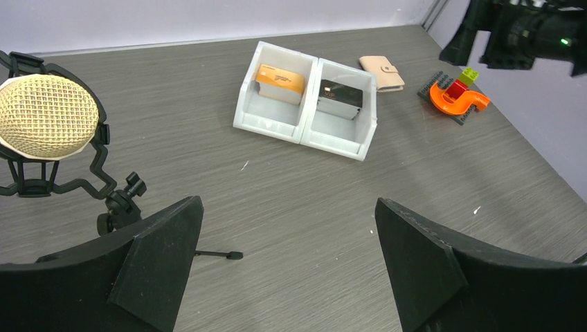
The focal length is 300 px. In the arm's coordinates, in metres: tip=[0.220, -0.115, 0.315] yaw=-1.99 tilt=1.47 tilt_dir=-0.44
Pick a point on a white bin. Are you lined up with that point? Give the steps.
White bin: at (259, 121)
Spot straight below the gripper: (244, 306)
Gap right in the picture ≈ -0.003 m
Gap up in the picture ≈ 0.287 m
Picture right, in the arm's axes = (cos(yaw), sin(yaw)) = (cos(-1.99), sin(-1.99)) = (-0.407, -0.913)
Picture up, in the arm's axes = (-sin(yaw), cos(yaw)) = (0.913, -0.407)
Move = gap right · picture right + gap up · picture up = -0.003 · (-0.407, -0.913) + 0.287 · (0.913, -0.407) = (0.263, -0.114) m
Goal = tip + move = (0.220, -0.115) + (0.263, -0.114) = (0.483, -0.229) m
Distance to move = √(0.263² + (-0.114)²) = 0.287 m
Lined up (within 0.02 m)? 0.287 ≥ 0.02, so no
